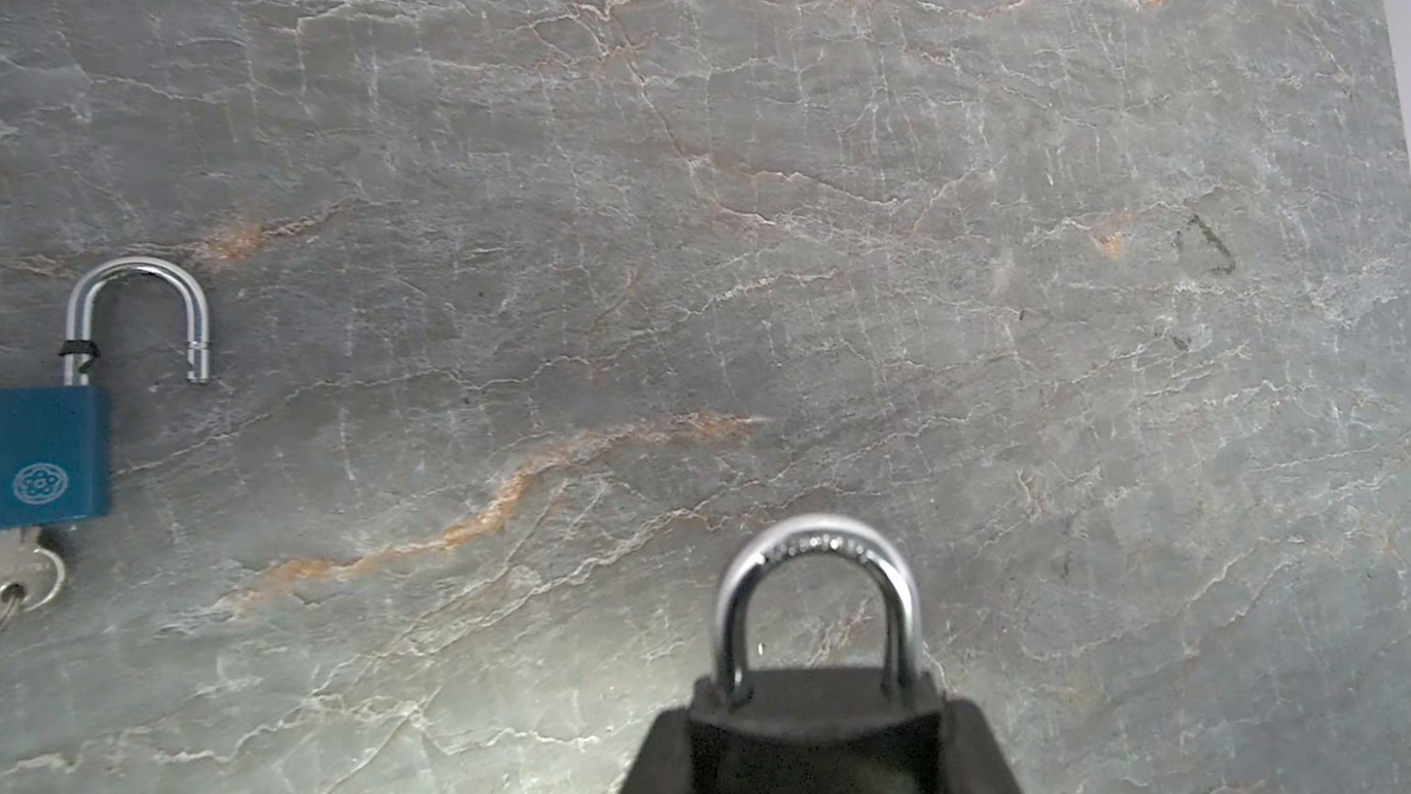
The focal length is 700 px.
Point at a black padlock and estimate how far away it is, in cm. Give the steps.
Position in the image: (812, 745)
Opposite edges: (688, 720), (939, 720)
Size in pixels = 939 − 688 = 251 px
Actual size ≈ 3.1 cm
Depth = focal length × actual size / size in pixels = 700 × 3.1 / 251 = 8.6 cm
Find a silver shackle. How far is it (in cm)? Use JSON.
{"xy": [812, 534], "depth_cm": 8.4}
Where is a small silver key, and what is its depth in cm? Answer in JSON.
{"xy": [23, 564], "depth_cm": 18.5}
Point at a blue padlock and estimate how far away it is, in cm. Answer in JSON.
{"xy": [2, 453], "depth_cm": 18.3}
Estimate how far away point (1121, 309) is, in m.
0.369
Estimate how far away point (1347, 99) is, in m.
0.493
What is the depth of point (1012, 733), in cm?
30.0
